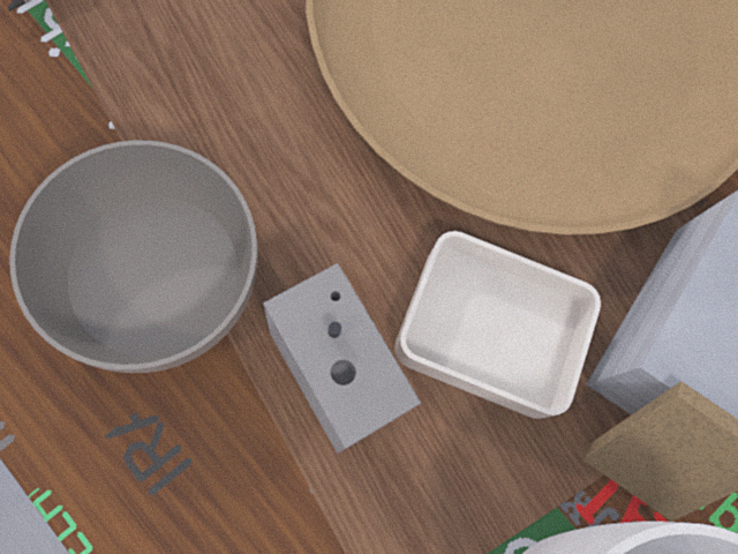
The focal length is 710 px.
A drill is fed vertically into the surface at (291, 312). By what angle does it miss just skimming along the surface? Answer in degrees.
90

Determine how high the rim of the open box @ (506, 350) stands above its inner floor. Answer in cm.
2

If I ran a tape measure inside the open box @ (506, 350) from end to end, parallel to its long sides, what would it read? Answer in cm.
8

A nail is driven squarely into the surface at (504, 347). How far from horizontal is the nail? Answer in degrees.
90

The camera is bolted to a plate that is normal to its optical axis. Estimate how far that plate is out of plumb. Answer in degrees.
74

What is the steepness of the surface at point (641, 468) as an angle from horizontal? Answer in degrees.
66

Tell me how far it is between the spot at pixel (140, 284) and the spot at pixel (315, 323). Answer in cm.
11

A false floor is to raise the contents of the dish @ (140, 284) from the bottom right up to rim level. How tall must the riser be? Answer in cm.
4

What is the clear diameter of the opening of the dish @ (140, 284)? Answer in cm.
10

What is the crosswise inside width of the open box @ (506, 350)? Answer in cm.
6

